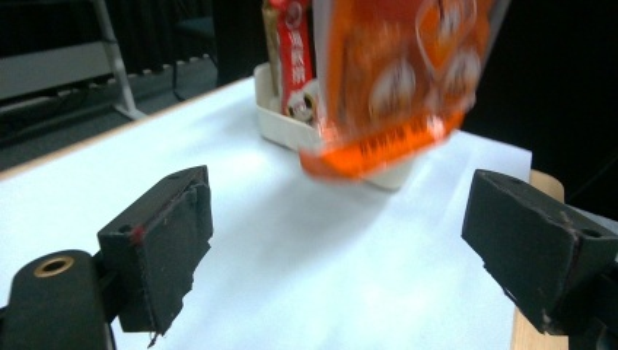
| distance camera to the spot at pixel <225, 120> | 0.486 metres. |
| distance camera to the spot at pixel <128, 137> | 0.430 metres. |
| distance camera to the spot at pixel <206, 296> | 0.252 metres. |
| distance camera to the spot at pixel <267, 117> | 0.412 metres. |
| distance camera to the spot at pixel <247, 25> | 1.268 metres. |
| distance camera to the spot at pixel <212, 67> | 2.489 metres. |
